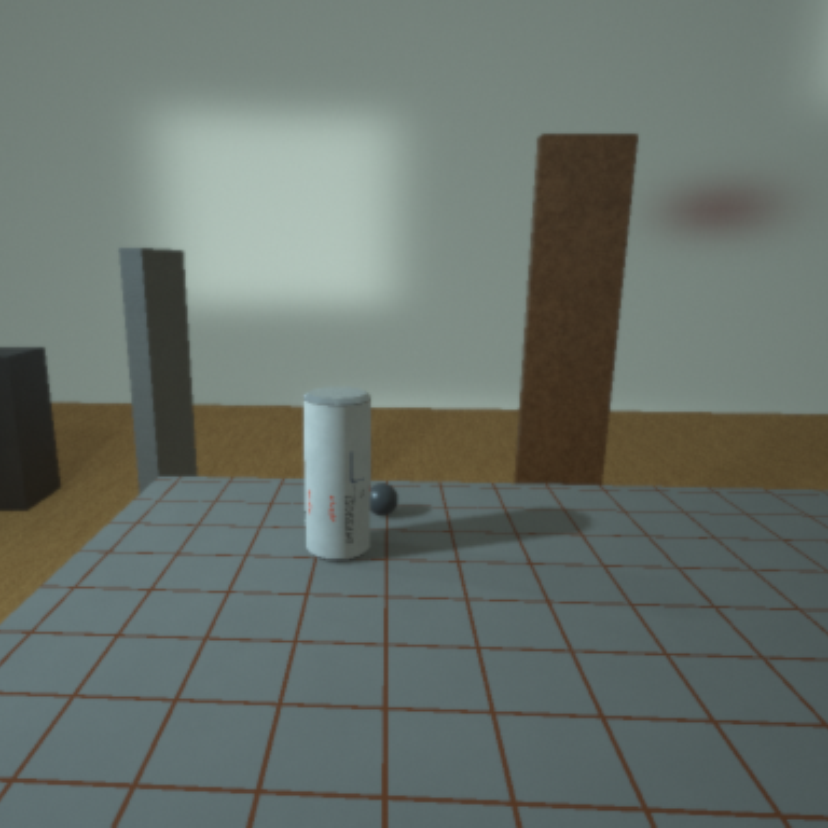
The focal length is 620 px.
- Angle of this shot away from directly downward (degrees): 76 degrees
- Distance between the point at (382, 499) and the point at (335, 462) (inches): 5 inches
